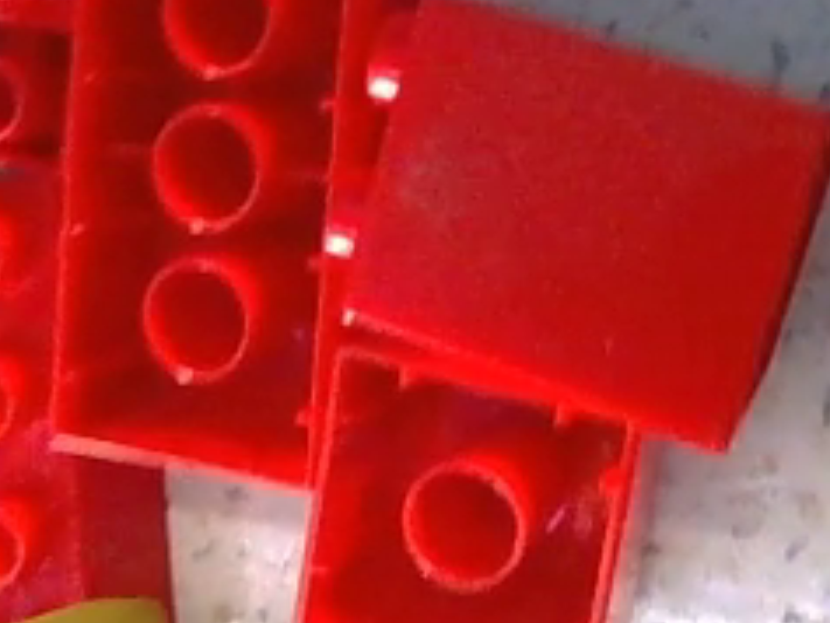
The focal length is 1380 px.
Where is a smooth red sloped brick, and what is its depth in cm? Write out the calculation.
Location: (583, 211)
Opposite edges: (382, 166), (791, 288)
Apparent span = √((791 − 382)² + (288 − 166)²) = 427 px
Physical span ≈ 3.8 cm
Depth = focal length × physical span ÷ apparent span = 1380 × 3.8 ÷ 427 = 12.3 cm
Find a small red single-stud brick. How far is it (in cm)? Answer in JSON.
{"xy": [467, 526], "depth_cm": 13.7}
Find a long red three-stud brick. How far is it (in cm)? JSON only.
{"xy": [222, 166], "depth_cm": 14.3}
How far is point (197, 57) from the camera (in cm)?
14.1
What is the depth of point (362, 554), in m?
0.14
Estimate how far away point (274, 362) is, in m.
0.14
